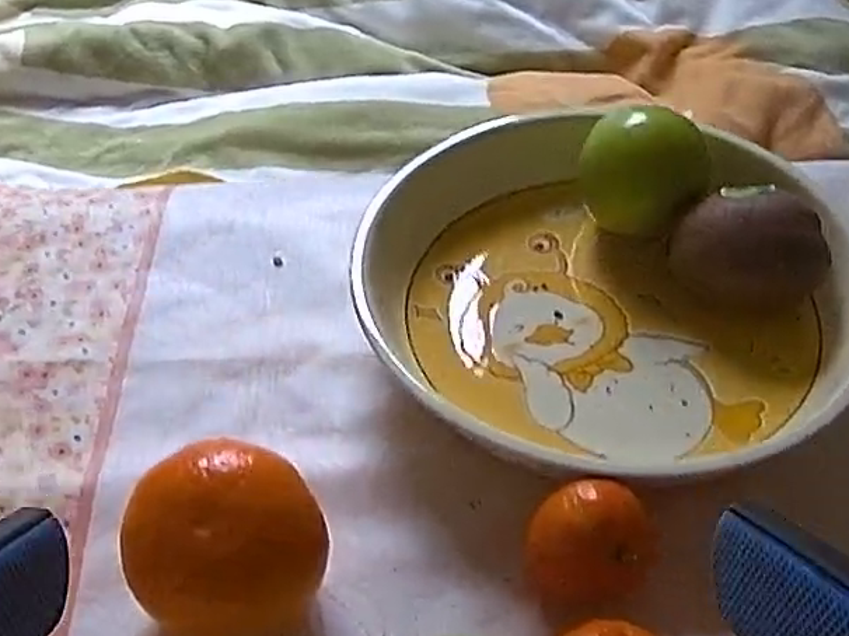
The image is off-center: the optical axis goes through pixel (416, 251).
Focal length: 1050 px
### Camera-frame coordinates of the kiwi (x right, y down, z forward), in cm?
(13.5, -1.3, 37.3)

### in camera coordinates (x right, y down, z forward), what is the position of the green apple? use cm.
(10.2, -4.3, 40.4)

